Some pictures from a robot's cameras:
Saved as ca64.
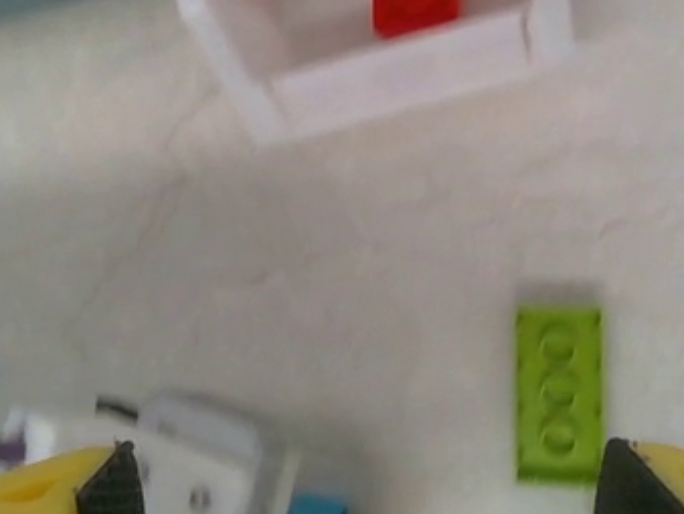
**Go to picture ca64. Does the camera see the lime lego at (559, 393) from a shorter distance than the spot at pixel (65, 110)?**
yes

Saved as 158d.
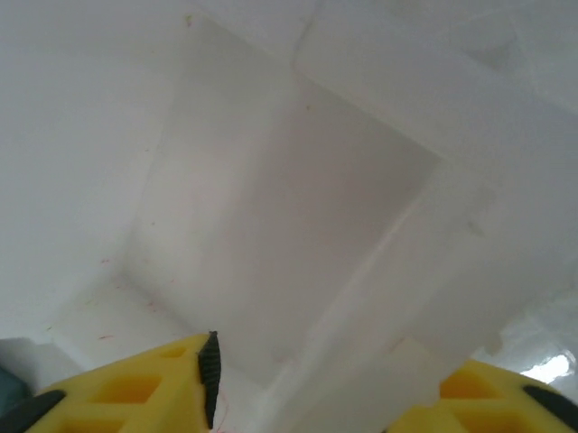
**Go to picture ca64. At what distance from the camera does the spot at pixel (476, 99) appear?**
12.0 inches

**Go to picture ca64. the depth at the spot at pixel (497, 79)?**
10.7 inches

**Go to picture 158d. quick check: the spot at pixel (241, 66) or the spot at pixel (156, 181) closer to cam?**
the spot at pixel (241, 66)

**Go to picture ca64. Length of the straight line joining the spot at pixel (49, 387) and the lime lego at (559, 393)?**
8.5 inches

